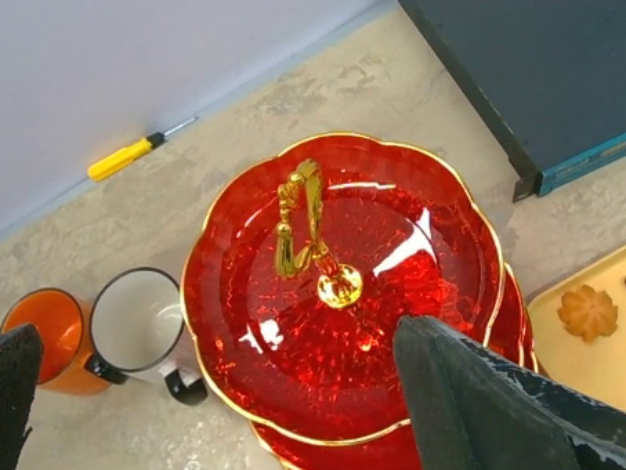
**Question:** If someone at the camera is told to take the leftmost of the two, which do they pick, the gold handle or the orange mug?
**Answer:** the orange mug

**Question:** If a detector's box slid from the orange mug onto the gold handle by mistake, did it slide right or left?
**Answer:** right

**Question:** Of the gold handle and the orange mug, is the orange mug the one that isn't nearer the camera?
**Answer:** yes

